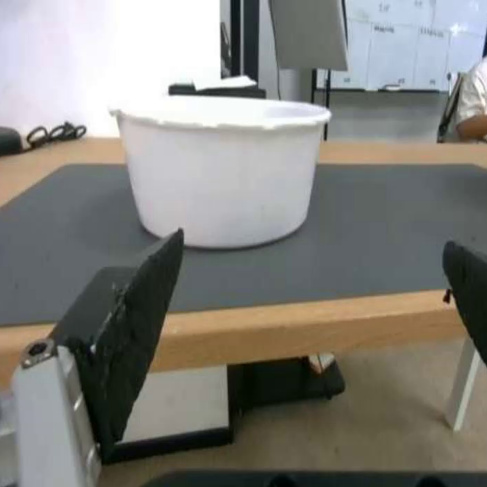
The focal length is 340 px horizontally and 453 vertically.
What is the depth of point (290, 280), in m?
0.298
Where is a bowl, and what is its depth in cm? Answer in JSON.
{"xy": [220, 171], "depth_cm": 29.8}
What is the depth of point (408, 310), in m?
0.277
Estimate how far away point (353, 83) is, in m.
2.854
